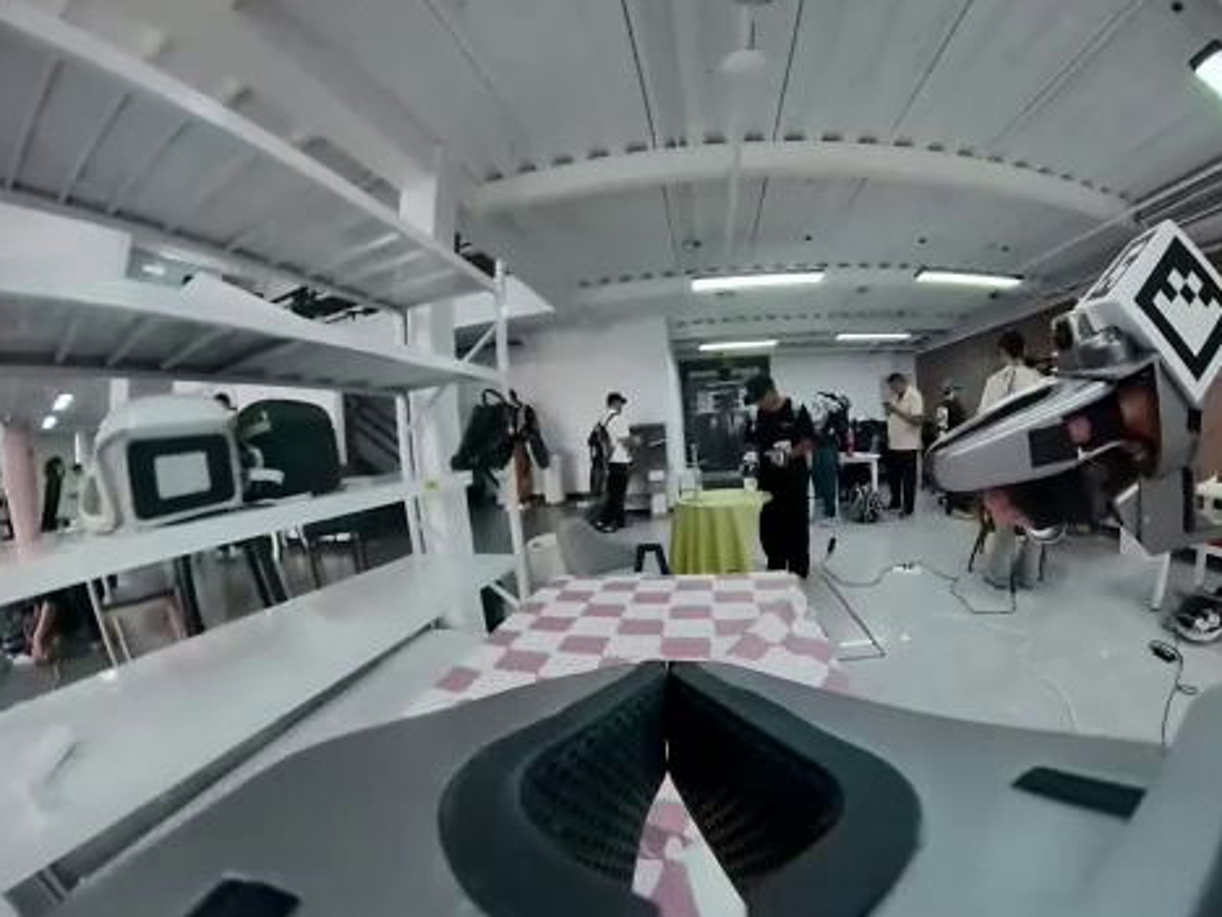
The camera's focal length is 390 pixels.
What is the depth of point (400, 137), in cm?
143.3
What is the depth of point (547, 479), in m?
5.279
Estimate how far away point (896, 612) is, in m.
2.091
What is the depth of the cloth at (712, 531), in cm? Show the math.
Physical size ≈ 47.5 cm
Endpoints: (672, 531), (753, 531)
Apparent size = 753 − 672 = 81 px
Distance from the camera = focal length × physical size ÷ apparent size = 390 × 47.5 ÷ 81 = 228.7 cm
